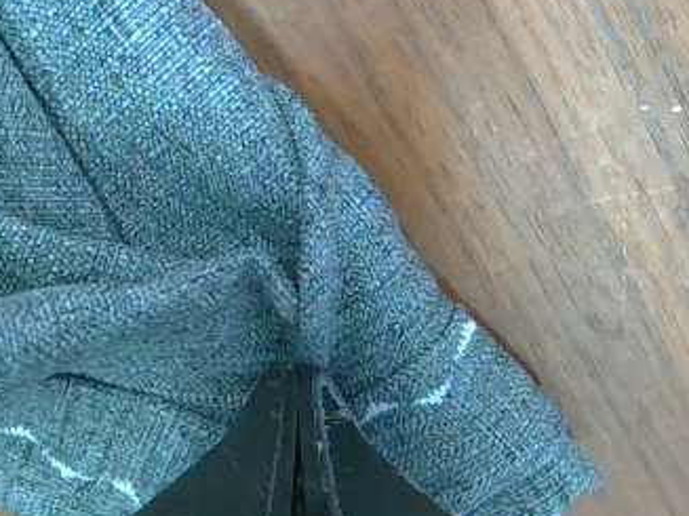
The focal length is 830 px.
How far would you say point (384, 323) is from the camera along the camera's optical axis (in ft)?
0.451

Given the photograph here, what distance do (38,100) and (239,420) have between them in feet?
0.202

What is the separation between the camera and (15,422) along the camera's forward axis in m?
0.140

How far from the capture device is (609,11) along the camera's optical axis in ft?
0.448

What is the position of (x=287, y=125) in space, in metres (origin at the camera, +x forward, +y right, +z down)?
(0.131, -0.009, -0.021)

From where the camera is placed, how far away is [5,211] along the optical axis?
0.131m

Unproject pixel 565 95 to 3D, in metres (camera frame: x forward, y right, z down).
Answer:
(0.141, 0.037, -0.027)

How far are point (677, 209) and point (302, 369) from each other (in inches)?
2.76

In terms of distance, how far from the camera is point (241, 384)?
0.459 feet

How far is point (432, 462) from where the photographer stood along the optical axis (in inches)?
5.65

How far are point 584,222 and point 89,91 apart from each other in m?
0.086

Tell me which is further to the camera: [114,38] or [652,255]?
[652,255]

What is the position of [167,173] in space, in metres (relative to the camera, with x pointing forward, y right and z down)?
(0.133, -0.029, -0.013)

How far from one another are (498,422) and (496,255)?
0.029 meters

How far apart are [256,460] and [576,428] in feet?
0.264

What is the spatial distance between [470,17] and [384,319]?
0.051 metres

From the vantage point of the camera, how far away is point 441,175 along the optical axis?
0.145m

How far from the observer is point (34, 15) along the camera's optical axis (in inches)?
5.02

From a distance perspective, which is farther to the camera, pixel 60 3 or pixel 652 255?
pixel 652 255

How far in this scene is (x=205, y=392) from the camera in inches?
5.52
